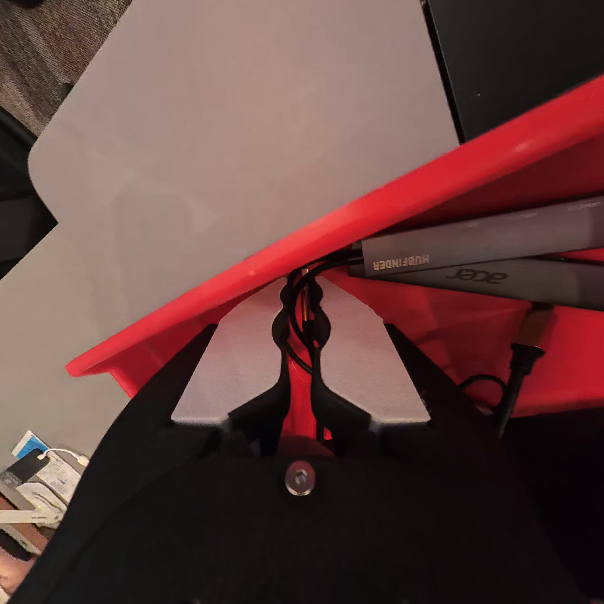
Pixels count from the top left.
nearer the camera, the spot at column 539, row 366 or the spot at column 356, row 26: the spot at column 356, row 26
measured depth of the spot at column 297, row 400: 175mm
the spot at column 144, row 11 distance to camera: 129mm
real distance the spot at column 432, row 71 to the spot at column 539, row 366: 155mm
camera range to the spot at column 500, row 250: 109mm
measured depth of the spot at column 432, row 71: 107mm
